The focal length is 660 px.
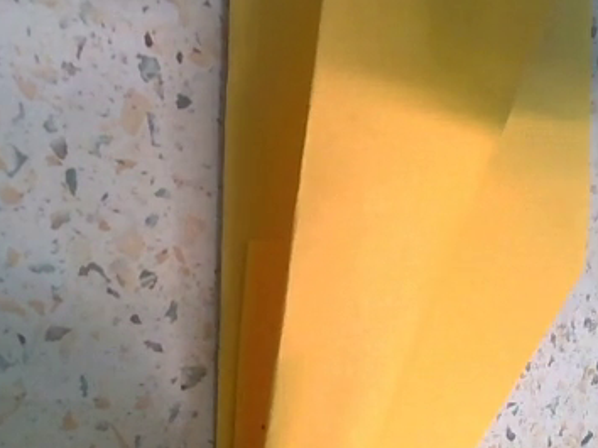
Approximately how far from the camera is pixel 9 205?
0.07 metres

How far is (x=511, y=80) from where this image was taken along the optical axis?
0.417ft

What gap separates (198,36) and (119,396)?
0.05 metres

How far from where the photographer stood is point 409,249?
0.358 ft

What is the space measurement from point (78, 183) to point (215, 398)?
0.04m

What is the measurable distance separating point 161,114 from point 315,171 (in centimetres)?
2.3

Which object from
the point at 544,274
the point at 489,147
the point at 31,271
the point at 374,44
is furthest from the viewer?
the point at 544,274

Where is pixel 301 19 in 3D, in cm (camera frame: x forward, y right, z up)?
(9.6, 0.0, 2.8)

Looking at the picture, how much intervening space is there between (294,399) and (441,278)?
4.0cm

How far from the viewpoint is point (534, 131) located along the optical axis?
0.14 meters

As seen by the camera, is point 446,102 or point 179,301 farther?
point 446,102

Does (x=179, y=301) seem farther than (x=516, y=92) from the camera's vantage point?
No

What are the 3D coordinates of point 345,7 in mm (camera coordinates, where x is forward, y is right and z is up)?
(100, 7, 31)

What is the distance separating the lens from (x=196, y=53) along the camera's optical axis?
0.299 feet

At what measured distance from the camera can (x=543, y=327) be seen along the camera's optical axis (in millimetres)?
147

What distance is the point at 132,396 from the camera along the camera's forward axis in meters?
0.08

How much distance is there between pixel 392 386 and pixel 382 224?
28 mm

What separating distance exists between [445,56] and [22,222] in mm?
73

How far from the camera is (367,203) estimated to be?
0.10 meters

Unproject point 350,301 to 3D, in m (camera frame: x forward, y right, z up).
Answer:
(0.101, 0.008, -0.012)

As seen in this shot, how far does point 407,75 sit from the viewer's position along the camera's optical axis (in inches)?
4.23

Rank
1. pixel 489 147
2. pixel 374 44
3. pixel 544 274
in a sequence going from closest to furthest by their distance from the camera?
1. pixel 374 44
2. pixel 489 147
3. pixel 544 274

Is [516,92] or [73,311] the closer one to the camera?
[73,311]
